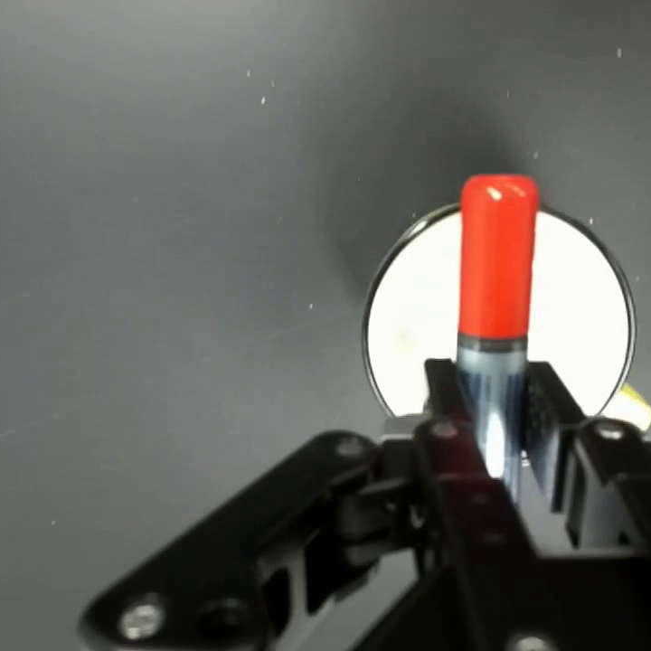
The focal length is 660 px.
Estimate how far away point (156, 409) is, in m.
0.34
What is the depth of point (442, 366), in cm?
16.1
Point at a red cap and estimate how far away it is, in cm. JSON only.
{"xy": [500, 195], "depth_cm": 15.2}
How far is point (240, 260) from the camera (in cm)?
31.8
